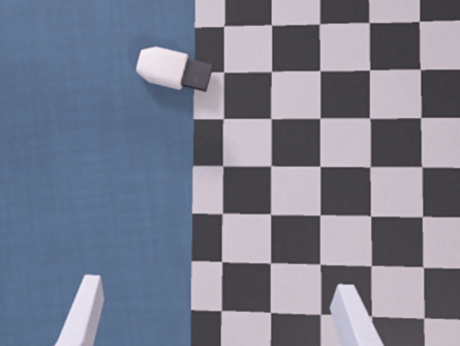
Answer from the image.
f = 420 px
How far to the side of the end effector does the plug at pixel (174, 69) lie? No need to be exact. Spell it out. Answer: Two centimetres to the left.
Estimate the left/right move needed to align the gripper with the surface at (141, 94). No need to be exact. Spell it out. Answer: Three centimetres to the left.
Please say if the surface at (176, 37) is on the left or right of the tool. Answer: Left.
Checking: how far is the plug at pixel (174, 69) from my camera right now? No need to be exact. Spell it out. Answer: Nineteen centimetres.
